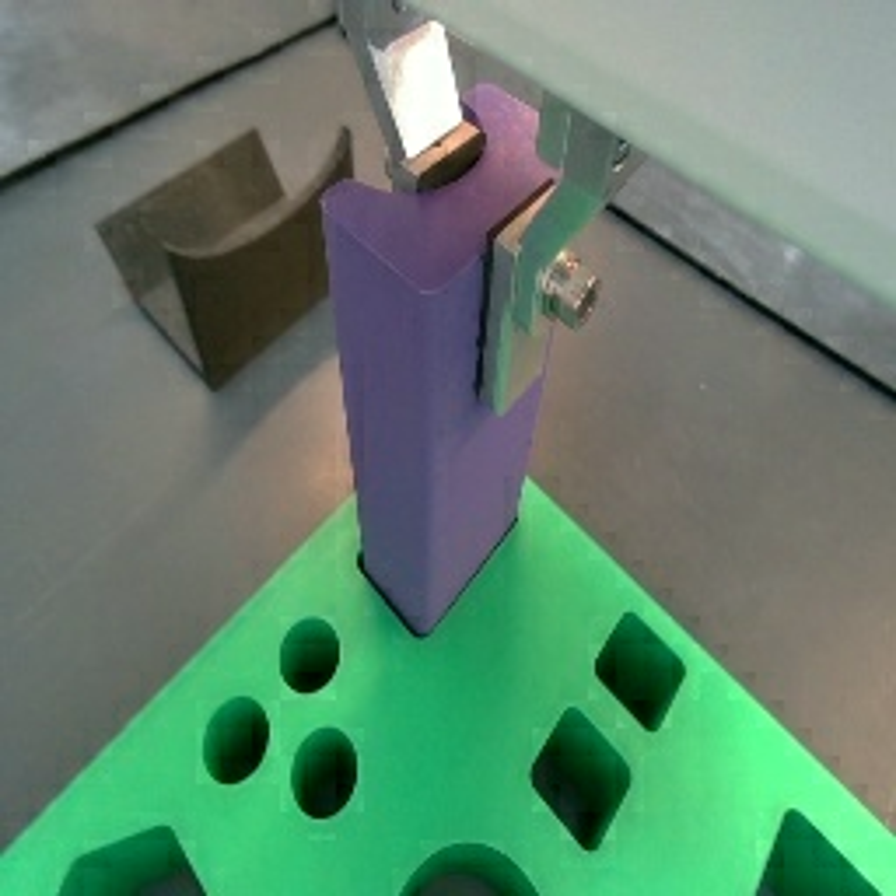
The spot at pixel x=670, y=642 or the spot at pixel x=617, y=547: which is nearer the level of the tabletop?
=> the spot at pixel x=617, y=547
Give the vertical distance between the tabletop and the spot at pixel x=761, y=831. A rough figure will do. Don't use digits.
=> five centimetres
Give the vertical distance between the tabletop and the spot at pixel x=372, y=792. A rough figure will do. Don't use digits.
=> five centimetres
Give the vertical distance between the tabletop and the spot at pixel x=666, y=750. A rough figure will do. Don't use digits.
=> five centimetres
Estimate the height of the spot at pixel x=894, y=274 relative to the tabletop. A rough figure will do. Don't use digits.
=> twenty centimetres
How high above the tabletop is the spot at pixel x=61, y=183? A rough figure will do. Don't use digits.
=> zero centimetres
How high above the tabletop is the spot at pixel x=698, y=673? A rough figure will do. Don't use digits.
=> five centimetres
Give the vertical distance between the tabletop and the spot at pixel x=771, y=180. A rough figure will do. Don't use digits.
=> twenty-one centimetres
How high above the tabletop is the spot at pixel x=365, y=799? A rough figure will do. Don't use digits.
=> five centimetres
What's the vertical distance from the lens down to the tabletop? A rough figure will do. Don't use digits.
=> twenty-four centimetres
